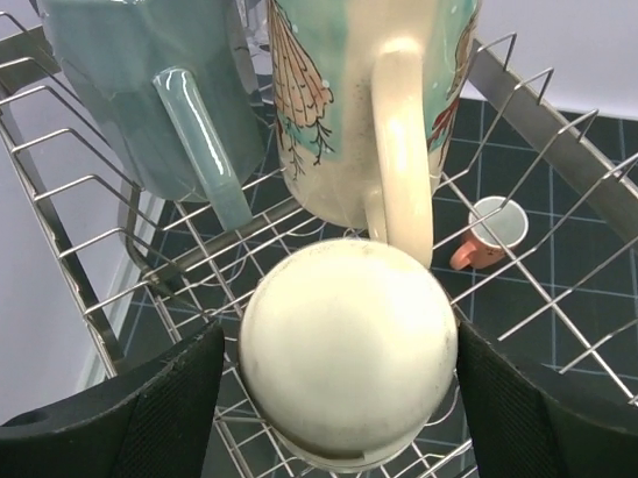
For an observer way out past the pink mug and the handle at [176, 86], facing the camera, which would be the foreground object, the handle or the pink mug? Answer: The pink mug
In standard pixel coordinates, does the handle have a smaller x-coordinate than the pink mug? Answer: Yes
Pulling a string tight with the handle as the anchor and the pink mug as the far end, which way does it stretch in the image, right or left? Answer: Right
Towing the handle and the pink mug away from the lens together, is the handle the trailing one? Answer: Yes
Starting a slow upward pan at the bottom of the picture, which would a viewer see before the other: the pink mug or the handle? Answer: The pink mug
